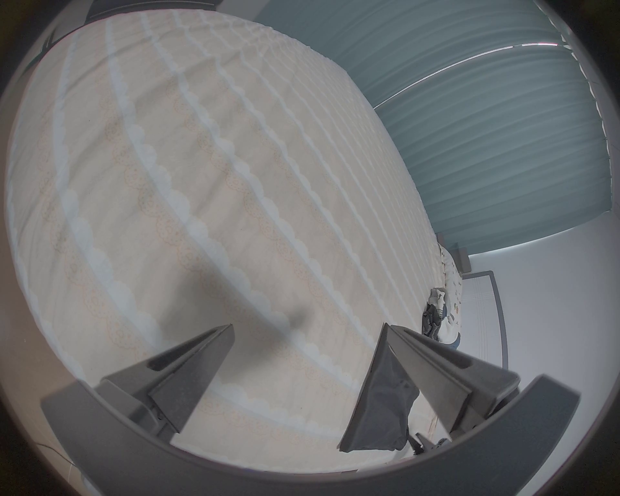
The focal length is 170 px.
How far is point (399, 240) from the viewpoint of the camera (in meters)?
0.450

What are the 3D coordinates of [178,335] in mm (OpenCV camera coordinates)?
(-95, 63, 94)

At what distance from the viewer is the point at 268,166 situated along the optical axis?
0.183 m

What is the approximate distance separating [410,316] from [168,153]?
1.884 feet

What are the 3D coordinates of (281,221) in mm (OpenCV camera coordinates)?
(-30, -29, 181)

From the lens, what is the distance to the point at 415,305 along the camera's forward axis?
0.446 m

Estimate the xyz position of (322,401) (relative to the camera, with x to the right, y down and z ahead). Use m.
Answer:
(0.016, 0.187, 0.160)

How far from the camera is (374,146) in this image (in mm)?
527

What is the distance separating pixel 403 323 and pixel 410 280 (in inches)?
5.92

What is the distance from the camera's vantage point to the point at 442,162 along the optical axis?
1075mm

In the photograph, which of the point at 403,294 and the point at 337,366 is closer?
the point at 337,366

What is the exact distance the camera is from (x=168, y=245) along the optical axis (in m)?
0.103

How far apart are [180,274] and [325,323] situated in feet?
0.530

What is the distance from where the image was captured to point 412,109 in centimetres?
94.3

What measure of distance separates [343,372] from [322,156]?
1.106ft

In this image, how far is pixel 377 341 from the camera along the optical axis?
0.264m

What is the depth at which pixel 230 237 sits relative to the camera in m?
0.139

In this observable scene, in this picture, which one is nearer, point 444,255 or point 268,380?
point 268,380

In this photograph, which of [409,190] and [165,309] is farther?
[409,190]

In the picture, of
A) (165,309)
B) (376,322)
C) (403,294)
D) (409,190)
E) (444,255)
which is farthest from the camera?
(444,255)

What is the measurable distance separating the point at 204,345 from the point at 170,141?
0.171 meters

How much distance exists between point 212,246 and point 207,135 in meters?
0.118

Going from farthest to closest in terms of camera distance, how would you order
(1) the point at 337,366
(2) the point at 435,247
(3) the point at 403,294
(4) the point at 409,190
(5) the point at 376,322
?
(2) the point at 435,247
(4) the point at 409,190
(3) the point at 403,294
(5) the point at 376,322
(1) the point at 337,366
